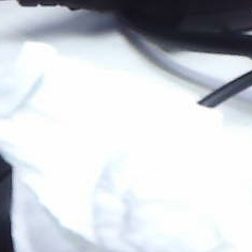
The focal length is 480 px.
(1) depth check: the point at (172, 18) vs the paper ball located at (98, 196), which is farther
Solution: The point at (172, 18).
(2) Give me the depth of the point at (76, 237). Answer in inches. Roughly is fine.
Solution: About 3 in.
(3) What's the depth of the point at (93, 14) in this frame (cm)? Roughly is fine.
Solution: About 20 cm.
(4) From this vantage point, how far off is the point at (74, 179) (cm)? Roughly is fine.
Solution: About 9 cm.
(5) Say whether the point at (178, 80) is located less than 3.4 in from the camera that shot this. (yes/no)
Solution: No.
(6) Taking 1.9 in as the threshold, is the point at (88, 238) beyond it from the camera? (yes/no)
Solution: Yes.
